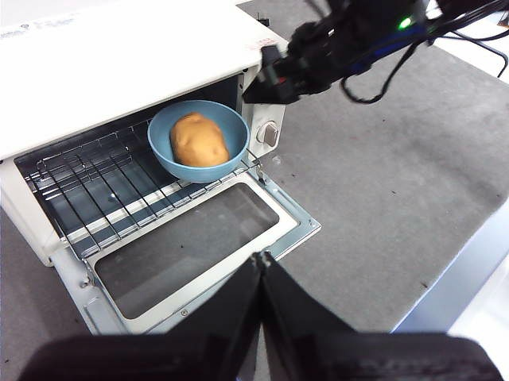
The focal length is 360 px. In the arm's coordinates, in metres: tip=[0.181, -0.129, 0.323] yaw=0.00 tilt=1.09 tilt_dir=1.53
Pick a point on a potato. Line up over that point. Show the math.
Potato: at (200, 140)
Where the gripper would land: below the picture
Offset right in the picture ≈ -0.061 m
Offset up in the picture ≈ 0.281 m
Picture right, in the arm's axes = (cos(yaw), sin(yaw)) = (cos(0.00), sin(0.00)) = (1.000, 0.000)
Picture up, in the arm's axes = (-sin(yaw), cos(yaw)) = (0.000, 1.000)
Move = offset right × picture right + offset up × picture up = -0.061 × (1.000, 0.000) + 0.281 × (0.000, 1.000) = (-0.061, 0.281) m
New position = tip + move = (0.181, -0.129) + (-0.061, 0.281) = (0.120, 0.152) m
Distance to move = √((-0.061)² + 0.281²) = 0.288 m
Lined up already (within 0.02 m)? 0.288 ≥ 0.02, so no
